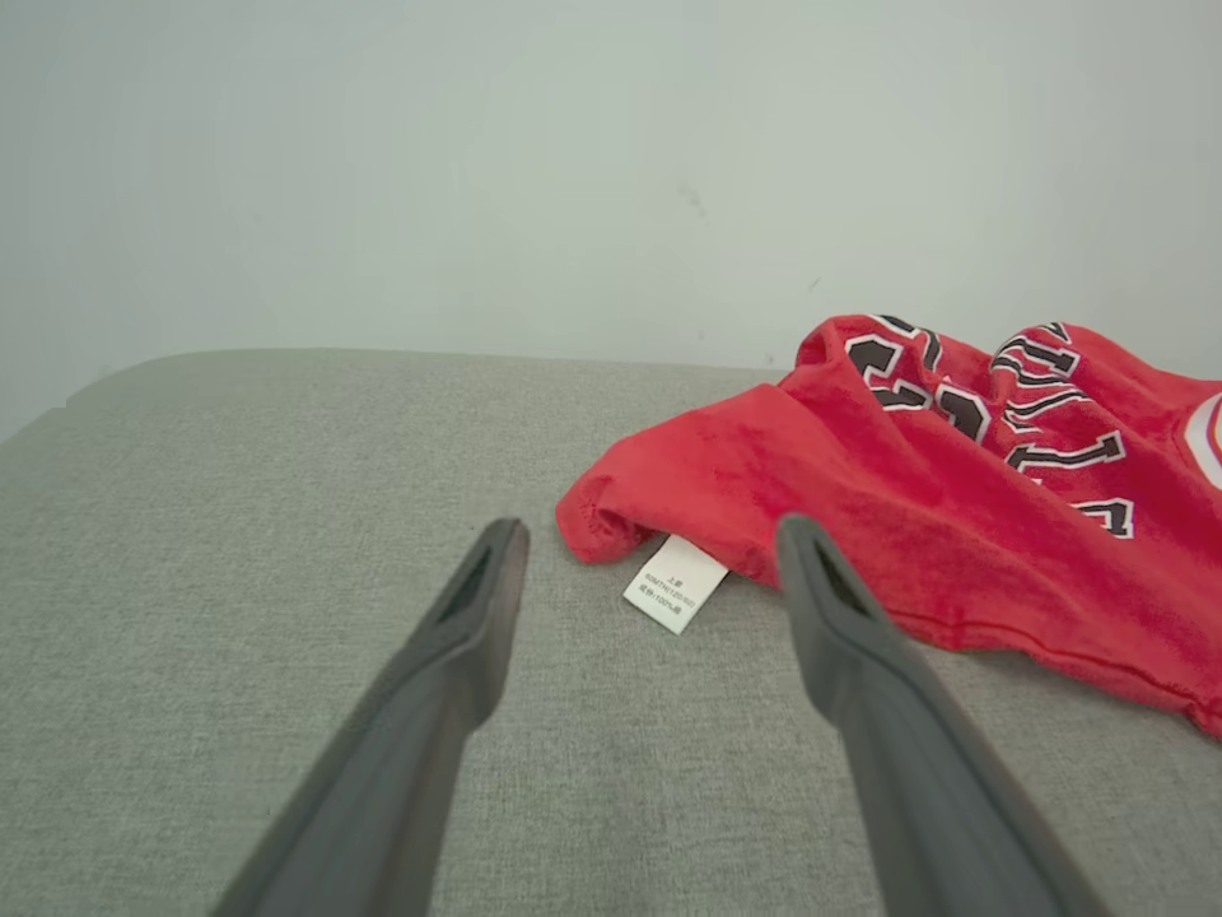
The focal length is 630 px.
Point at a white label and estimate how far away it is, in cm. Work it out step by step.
Pixel: (679, 577)
Opposite edges: (650, 615), (699, 550)
Size in the image = √((699 − 650)² + (615 − 550)²) = 81 px
True size ≈ 3.0 cm
Distance from the camera = focal length × true size ÷ size in the image = 630 × 3.0 ÷ 81 = 23.3 cm
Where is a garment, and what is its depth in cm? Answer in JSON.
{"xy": [956, 437], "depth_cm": 25.6}
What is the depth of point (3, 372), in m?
0.669
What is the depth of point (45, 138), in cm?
55.3
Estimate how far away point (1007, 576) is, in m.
0.216
